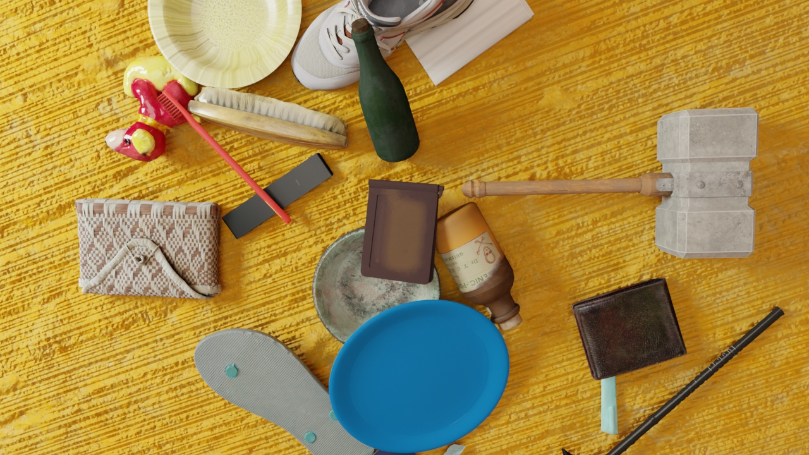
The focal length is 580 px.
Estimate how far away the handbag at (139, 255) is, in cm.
73.6
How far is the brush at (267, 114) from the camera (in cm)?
70.1
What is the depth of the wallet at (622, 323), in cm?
71.1
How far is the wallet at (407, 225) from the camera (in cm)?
67.5
